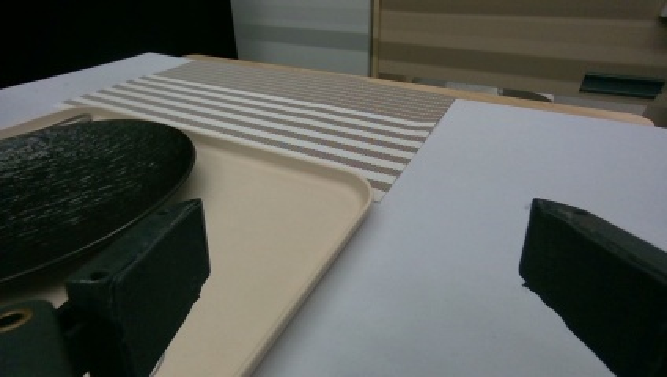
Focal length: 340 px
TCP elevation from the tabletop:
82 mm
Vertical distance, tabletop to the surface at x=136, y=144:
17 mm
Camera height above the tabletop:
151 mm
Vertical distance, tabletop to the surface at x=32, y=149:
18 mm
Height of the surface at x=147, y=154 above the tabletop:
15 mm
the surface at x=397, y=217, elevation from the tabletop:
0 mm
